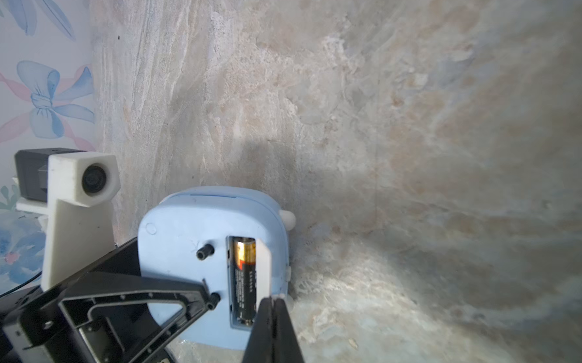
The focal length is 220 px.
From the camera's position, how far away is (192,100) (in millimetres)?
222

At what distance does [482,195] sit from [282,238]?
3.68 inches

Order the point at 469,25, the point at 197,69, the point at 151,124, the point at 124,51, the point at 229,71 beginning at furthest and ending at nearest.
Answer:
the point at 124,51
the point at 151,124
the point at 197,69
the point at 229,71
the point at 469,25

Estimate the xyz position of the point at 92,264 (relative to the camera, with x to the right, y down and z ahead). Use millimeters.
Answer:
(-141, 56, 146)

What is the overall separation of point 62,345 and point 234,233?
0.119 meters

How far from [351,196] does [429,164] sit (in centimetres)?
4.1

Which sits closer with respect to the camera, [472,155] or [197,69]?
[472,155]

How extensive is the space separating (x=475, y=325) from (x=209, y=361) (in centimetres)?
24.5

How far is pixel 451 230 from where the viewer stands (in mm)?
104

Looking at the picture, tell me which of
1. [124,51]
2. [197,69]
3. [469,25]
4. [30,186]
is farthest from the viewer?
[124,51]

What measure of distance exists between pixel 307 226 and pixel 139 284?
10.7 cm

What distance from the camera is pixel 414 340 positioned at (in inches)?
4.50

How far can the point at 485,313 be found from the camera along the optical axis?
99 millimetres

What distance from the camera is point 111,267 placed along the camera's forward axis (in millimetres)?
146

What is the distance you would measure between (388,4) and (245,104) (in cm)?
10.8

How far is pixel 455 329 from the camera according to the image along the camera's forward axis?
10.5cm

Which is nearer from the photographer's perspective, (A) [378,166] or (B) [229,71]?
(A) [378,166]

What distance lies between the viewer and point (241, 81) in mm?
179

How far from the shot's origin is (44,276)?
12.9 centimetres

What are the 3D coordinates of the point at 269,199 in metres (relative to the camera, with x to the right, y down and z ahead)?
(-0.014, 0.011, 0.136)

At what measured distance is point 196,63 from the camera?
214mm

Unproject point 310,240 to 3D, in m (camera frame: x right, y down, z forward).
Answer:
(0.012, 0.037, 0.148)

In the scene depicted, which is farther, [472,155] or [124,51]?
[124,51]
